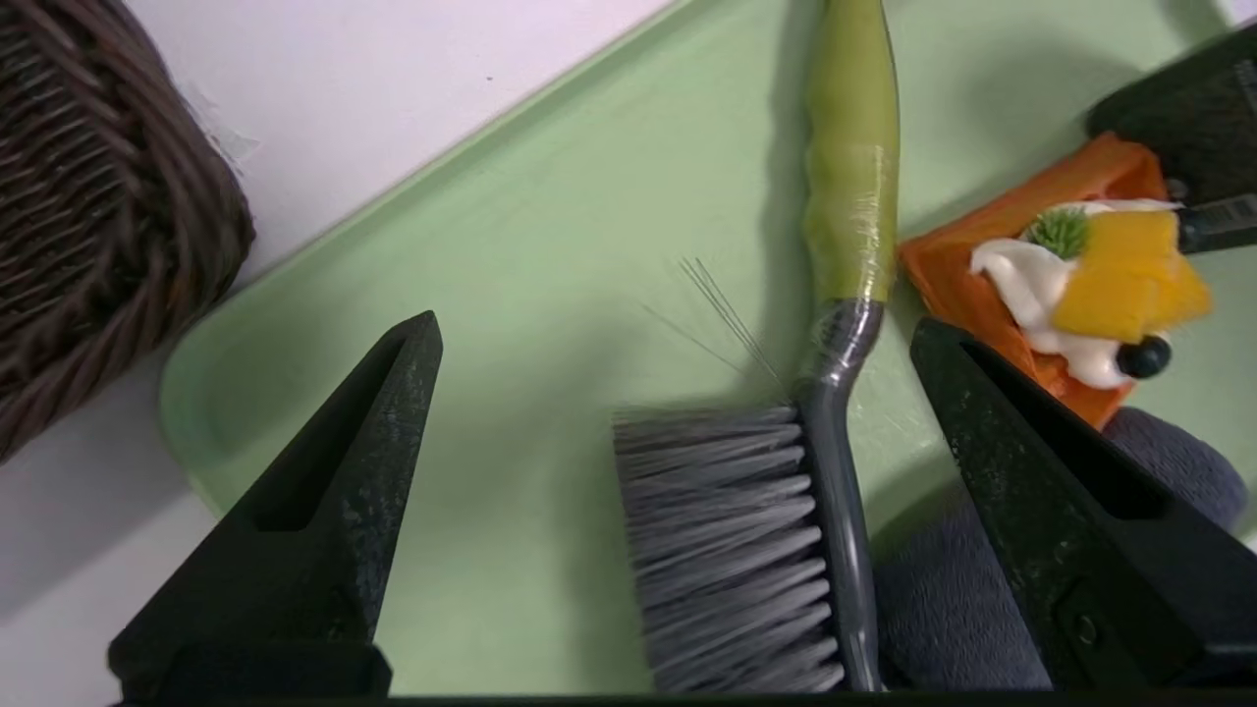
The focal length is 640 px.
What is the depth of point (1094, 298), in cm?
17.6
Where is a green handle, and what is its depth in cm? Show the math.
Position in the image: (852, 94)
Edge pixels: (808, 150), (897, 152)
Apparent size = √((897 - 808)² + (152 - 150)²) = 89 px
Physical size ≈ 2.8 cm
Distance from the camera = focal length × physical size / apparent size = 640 × 2.8 / 89 = 20.1 cm
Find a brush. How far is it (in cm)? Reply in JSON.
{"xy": [739, 489], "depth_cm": 18.7}
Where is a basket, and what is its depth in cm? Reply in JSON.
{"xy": [124, 209], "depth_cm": 11.6}
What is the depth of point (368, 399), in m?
0.099
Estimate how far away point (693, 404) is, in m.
0.223
